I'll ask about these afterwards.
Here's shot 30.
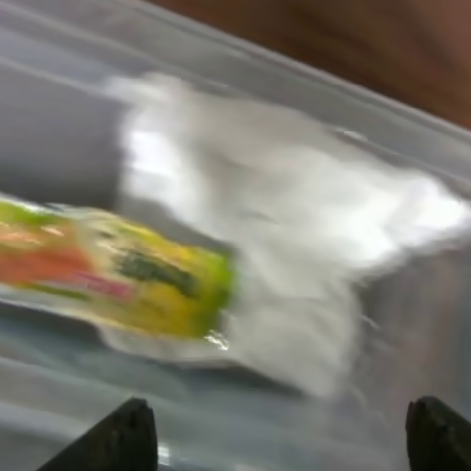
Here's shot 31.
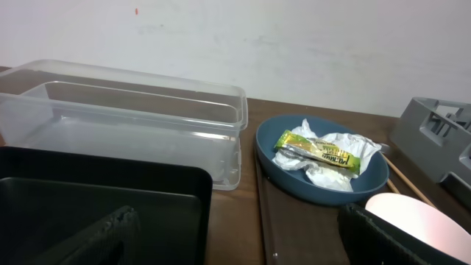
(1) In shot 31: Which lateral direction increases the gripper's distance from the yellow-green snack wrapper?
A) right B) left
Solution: B) left
